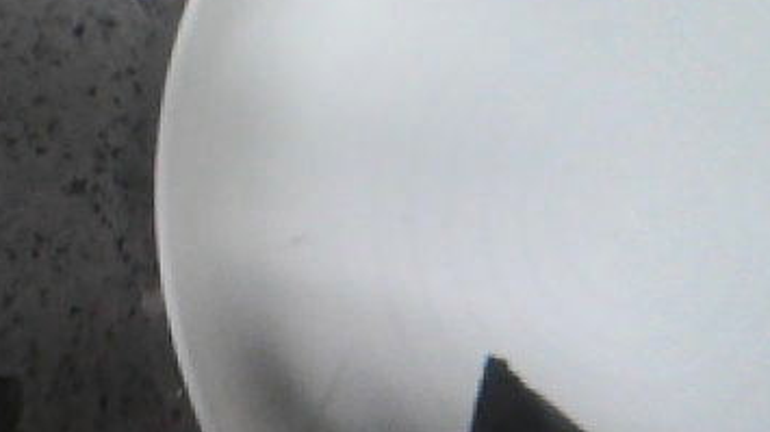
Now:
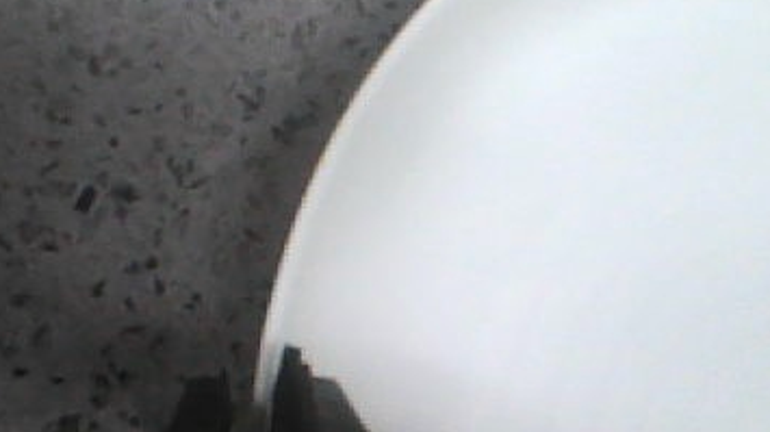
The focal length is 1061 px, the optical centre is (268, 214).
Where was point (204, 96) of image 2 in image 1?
out of view
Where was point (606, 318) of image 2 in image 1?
[494, 100]
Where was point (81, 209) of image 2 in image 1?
[77, 39]
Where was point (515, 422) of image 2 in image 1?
[422, 180]
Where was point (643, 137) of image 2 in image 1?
out of view
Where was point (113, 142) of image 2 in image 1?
out of view
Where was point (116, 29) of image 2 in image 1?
out of view
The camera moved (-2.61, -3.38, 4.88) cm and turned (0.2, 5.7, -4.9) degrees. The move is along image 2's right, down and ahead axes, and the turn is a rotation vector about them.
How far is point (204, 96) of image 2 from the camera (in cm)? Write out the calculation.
Match in image 1: out of view, so can't triangulate
Estimated depth: about 14.7 cm
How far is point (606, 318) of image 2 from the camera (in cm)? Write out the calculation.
Match in image 1: (494, 100)
Lens distortion: small
Corrected for the turn = (494, 100) rotated by (-0.2, -5.7, 4.9) degrees = (394, 121)
Shift in x = 394 - 606 = -212 px
Pixels from centre = 394 - 268 = 126 px
Depth = (focal length * move right - pixels from centre * move ahead) / shift = (1061 * (-2.61) - 126 * 4.88) / (-212) = (-2769.21 - 614.88) / (-212) = -3384.09 / (-212) = 16.0 cm
